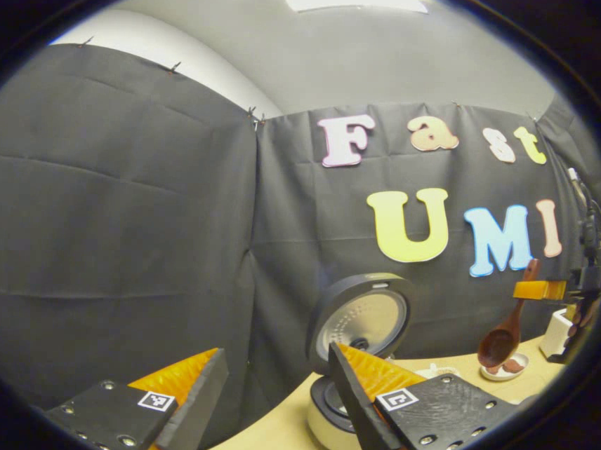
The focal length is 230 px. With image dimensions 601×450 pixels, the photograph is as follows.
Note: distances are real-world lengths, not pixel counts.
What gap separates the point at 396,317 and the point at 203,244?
0.698 metres

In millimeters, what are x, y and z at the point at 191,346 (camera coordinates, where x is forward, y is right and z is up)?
(614, -377, -490)

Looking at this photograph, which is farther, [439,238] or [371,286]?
[439,238]

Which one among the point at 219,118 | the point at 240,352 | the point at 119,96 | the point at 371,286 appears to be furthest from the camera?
the point at 219,118

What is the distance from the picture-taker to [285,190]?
1.045m

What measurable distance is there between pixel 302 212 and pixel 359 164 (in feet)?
1.185

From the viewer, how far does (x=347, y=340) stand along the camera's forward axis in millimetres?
391

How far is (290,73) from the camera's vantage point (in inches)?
82.78

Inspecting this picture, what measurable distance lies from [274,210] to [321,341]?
2.486ft

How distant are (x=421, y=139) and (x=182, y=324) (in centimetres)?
134.3

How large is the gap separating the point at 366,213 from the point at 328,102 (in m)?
2.550

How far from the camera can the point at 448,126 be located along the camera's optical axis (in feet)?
2.839

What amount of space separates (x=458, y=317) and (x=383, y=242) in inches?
19.51

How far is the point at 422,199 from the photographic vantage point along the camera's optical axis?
0.817 m

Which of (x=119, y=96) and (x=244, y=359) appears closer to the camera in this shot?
(x=119, y=96)

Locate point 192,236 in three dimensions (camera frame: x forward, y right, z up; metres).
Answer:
(0.747, -0.391, -0.045)

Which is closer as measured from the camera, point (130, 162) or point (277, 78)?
point (130, 162)

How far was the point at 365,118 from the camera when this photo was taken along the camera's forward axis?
1.024 meters

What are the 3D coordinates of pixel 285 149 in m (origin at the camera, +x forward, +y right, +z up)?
(1.121, -0.072, 0.453)

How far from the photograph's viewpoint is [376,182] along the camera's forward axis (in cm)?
91.8

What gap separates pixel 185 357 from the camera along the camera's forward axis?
574mm

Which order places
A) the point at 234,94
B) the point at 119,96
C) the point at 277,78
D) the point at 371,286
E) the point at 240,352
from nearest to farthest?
the point at 371,286, the point at 119,96, the point at 240,352, the point at 234,94, the point at 277,78

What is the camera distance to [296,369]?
0.806m
